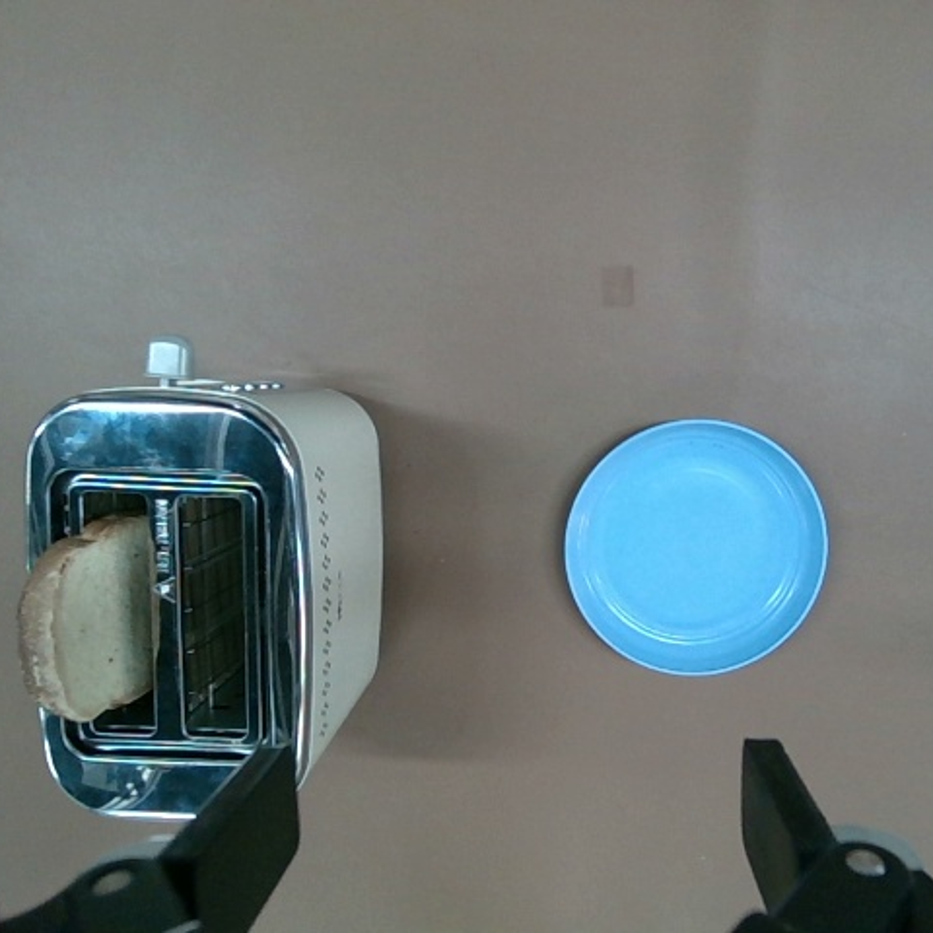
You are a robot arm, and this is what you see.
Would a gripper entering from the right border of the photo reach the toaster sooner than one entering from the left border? no
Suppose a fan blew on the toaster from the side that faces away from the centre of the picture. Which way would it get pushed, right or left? right
